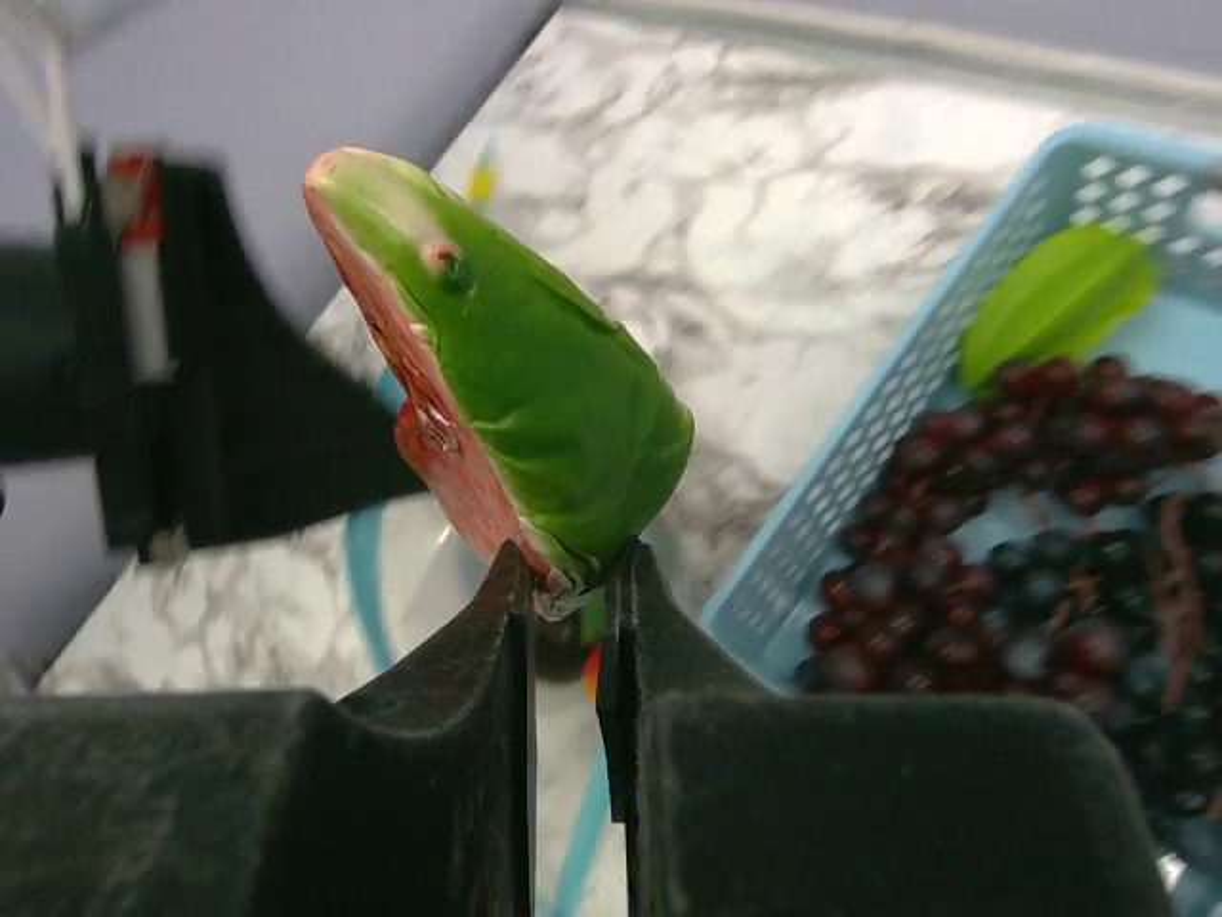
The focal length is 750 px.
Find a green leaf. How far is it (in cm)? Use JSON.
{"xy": [1089, 277], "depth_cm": 33.7}
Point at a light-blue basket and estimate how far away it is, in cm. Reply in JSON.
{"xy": [1138, 182], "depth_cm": 32.7}
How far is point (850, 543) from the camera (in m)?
0.371
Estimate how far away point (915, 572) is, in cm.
32.5
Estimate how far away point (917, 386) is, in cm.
35.6
